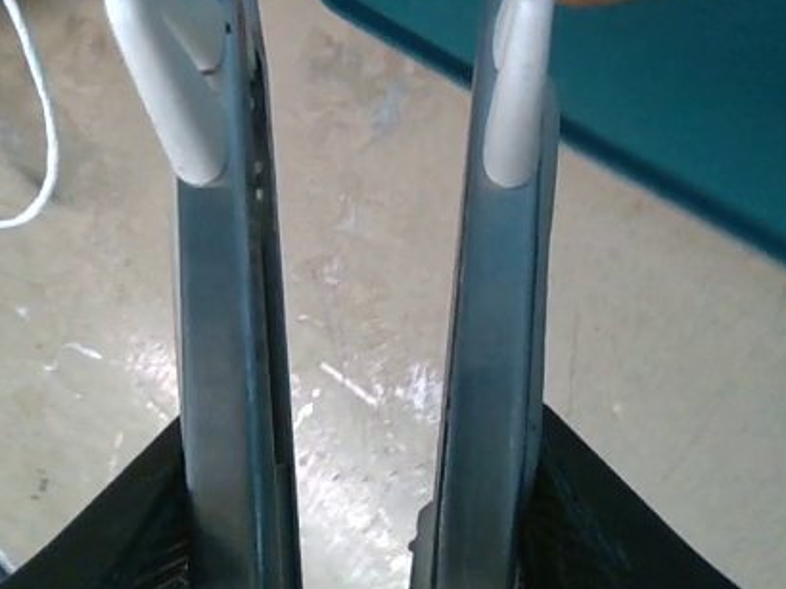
Does the gripper overshoot the teal tray at pixel (781,89) with its fingertips when it advances 10 inches in its pointing direction?

yes

Should the gripper move right or left so that it ends up closer to the teal tray at pixel (781,89)?

right

